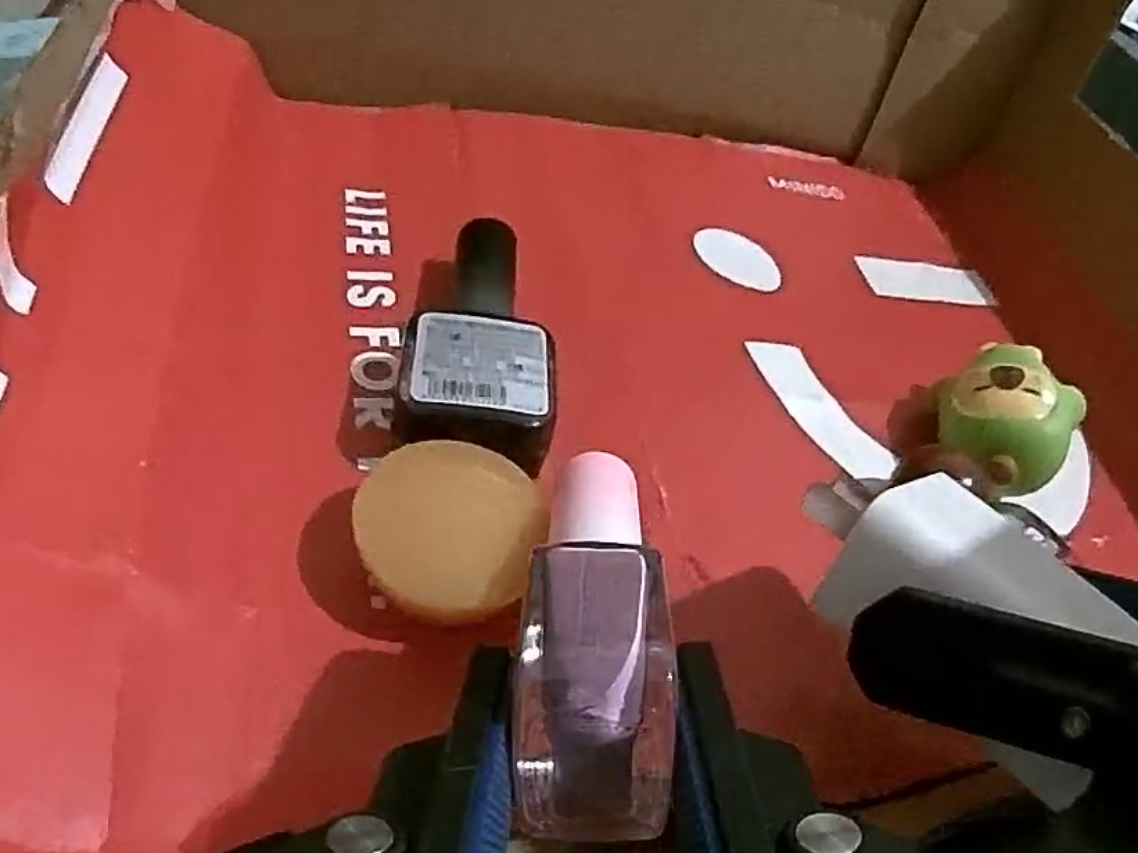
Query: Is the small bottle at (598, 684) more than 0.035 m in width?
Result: no
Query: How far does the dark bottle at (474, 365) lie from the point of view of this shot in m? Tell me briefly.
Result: The dark bottle at (474, 365) sits about 0.180 m away.
